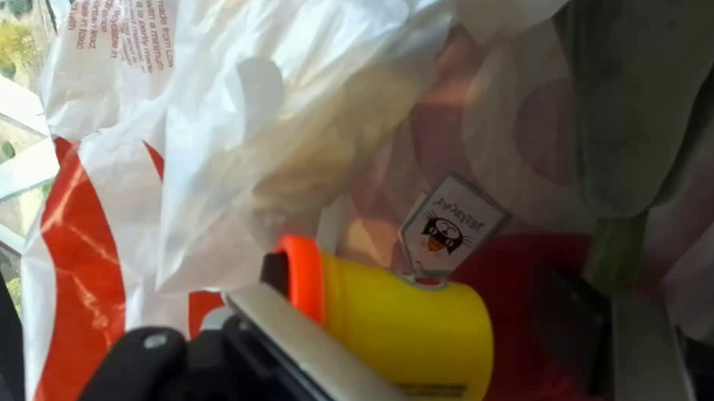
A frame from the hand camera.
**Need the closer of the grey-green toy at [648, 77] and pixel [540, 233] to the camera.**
The grey-green toy at [648, 77].

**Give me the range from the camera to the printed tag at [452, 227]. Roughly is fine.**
Approximately 26 cm.

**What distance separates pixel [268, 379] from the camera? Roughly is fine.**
Approximately 10 cm.

